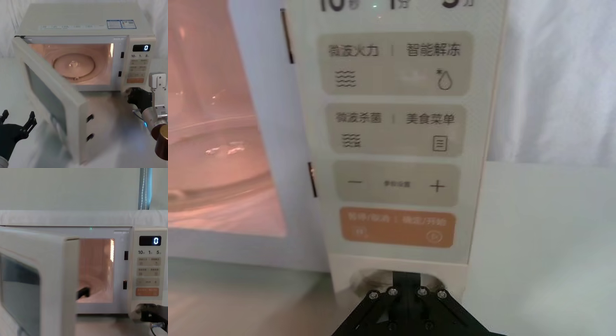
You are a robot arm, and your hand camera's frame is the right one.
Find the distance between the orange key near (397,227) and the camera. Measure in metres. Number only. 0.143
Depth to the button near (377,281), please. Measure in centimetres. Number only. 16.6
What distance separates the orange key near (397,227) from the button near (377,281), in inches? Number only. 1.8
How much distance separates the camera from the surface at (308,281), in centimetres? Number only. 21.8
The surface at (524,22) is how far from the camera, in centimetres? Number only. 38.6
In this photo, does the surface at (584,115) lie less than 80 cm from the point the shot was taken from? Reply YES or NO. YES.
